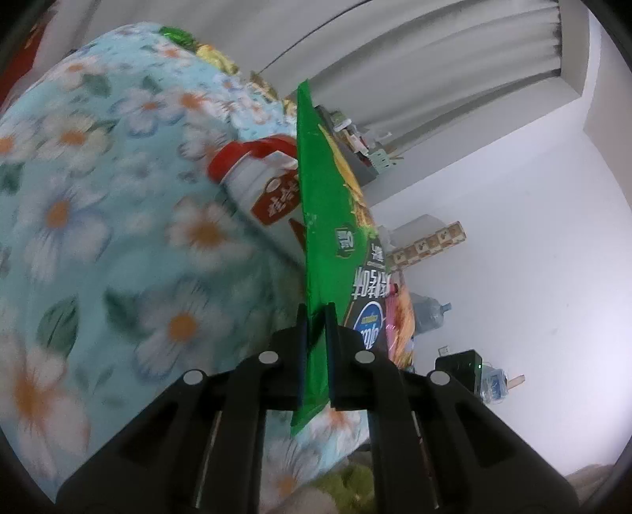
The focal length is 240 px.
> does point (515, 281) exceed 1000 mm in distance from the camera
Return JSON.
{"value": true}
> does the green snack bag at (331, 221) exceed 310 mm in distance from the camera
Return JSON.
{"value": false}
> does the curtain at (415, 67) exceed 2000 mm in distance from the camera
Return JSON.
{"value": false}
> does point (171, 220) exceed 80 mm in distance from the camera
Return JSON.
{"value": true}
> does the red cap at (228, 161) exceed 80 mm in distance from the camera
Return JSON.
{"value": true}
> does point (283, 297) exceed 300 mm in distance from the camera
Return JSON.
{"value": false}
